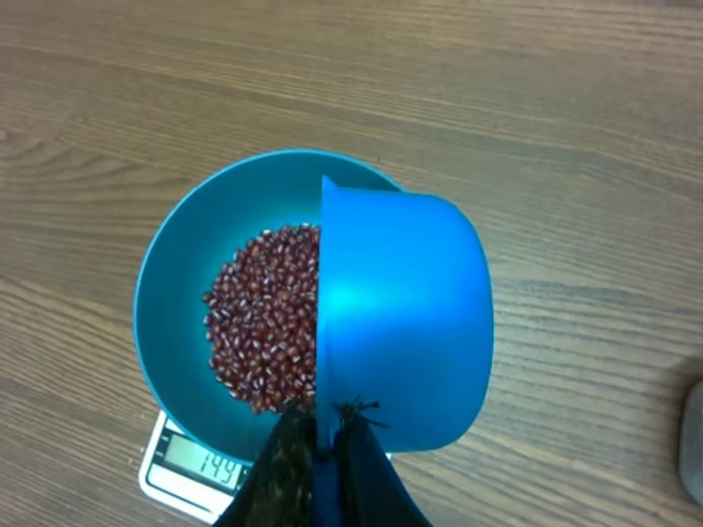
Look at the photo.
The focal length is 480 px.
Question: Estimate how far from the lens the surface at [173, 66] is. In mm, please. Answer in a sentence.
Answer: The camera is separated from the surface at [173, 66] by 419 mm.

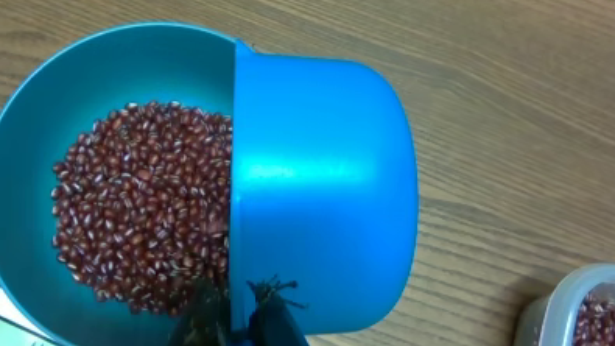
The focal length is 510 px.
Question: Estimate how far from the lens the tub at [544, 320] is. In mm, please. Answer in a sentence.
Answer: The camera is separated from the tub at [544, 320] by 300 mm.

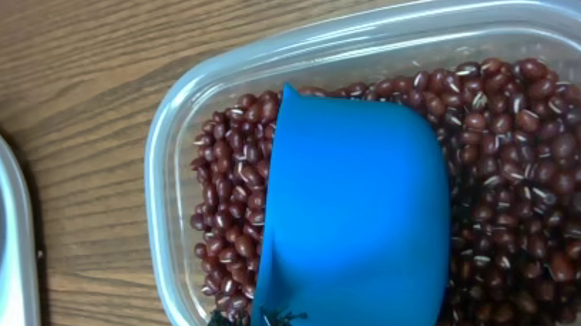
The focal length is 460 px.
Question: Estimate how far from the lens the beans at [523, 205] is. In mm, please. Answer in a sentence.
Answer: The camera is separated from the beans at [523, 205] by 150 mm.

